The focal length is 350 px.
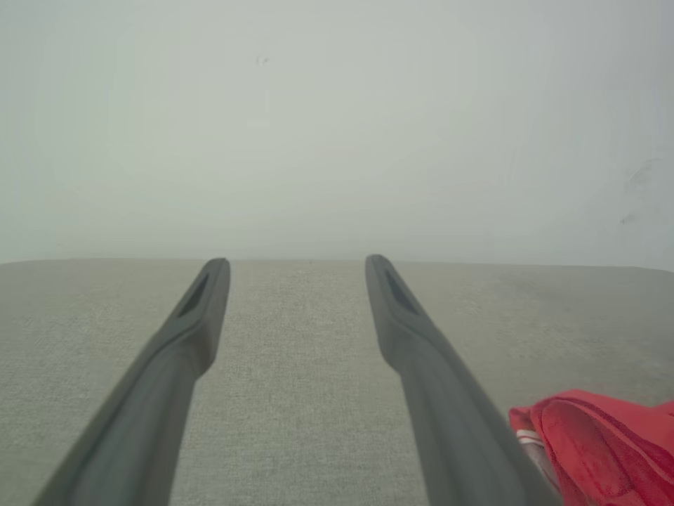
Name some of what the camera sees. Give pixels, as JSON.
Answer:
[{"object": "garment", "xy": [644, 450]}]

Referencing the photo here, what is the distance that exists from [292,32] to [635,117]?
2.091 feet

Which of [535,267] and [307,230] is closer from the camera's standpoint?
[535,267]

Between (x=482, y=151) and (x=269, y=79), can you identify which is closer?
(x=269, y=79)

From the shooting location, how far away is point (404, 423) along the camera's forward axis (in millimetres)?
255

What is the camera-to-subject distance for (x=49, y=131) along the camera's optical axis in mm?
510

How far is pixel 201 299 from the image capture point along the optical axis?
8.2 cm

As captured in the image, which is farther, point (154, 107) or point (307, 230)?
point (307, 230)

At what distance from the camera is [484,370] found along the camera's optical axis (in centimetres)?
30.7

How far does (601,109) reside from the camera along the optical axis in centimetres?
62.3

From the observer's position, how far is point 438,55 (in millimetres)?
545

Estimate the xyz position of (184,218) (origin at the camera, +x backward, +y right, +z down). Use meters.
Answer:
(-0.605, -0.276, -0.063)

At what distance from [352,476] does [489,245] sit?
23.62 inches

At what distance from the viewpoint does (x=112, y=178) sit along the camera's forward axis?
55.7cm

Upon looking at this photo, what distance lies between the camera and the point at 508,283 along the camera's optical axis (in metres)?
0.46

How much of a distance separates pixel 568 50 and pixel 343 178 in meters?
0.43

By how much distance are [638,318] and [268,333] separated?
0.42 m

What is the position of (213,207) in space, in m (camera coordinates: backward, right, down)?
(-0.602, -0.223, -0.083)
